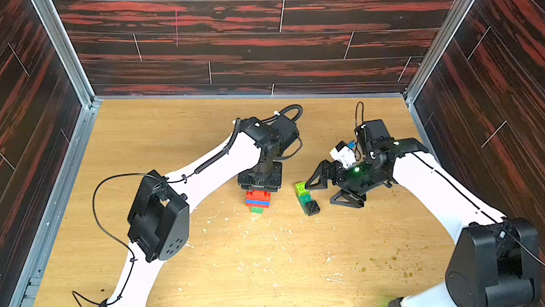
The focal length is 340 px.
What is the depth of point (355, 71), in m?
1.178
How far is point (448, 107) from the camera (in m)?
1.045
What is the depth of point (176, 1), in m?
0.942
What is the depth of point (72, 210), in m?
0.954
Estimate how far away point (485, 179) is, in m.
0.885
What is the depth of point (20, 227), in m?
0.883
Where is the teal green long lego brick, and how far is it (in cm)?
(303, 199), 95.1 cm
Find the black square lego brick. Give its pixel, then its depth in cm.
(312, 207), 91.3 cm
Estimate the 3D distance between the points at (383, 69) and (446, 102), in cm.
22.5
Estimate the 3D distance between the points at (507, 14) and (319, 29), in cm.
45.4
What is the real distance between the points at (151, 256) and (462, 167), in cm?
92.4
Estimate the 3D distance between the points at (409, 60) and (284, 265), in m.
0.797
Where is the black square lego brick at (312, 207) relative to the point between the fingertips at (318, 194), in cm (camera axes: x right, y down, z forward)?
0.1, 4.9, 7.3
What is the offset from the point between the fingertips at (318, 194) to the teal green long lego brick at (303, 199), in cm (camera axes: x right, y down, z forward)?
-1.6, 3.4, 11.0
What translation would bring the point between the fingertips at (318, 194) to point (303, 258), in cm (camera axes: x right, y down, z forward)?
-3.4, 17.0, 2.4
